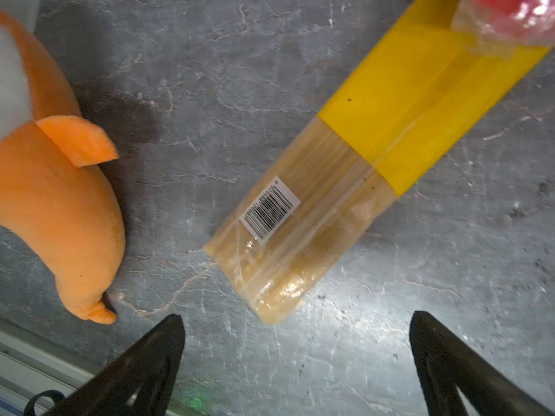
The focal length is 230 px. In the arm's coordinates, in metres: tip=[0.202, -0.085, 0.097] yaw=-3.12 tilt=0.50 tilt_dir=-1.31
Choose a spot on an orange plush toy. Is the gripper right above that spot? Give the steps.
Orange plush toy: pixel (38, 185)
Going straight down, the gripper lands at: (306, 284)
Gap right in the image ~ -0.166 m
Gap up in the image ~ 0.060 m
Image right, in the arm's axes = (cos(yaw), sin(yaw)) = (cos(-3.12), sin(-3.12)) = (-1.000, -0.022)
Image up, in the arm's axes = (-sin(yaw), cos(yaw)) = (0.022, -1.000)
Move = gap right * image right + gap up * image up = -0.166 * (-1.000, -0.022) + 0.060 * (0.022, -1.000) = (0.167, -0.056) m
New position = tip + move = (0.202, -0.085) + (0.167, -0.056) = (0.369, -0.141) m
Length of the move = sqrt(0.167**2 + (-0.056)**2) = 0.176 m
Lined up (within 0.02 m)? 0.176 >= 0.02, so no
